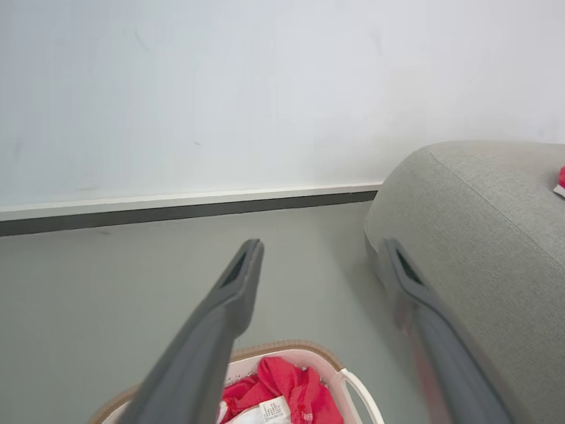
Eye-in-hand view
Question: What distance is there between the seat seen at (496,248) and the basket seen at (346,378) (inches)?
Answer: ~10.6 inches.

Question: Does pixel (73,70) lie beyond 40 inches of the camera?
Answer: No.

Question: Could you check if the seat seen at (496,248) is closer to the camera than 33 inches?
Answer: Yes.

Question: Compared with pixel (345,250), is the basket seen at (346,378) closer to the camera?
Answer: Yes.

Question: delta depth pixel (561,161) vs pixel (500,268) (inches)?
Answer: ~4.4 inches.

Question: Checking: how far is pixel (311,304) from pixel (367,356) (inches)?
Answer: ~5.8 inches.

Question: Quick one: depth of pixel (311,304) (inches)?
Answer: ~23.3 inches.

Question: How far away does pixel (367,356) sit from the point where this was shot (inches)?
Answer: ~20.5 inches.

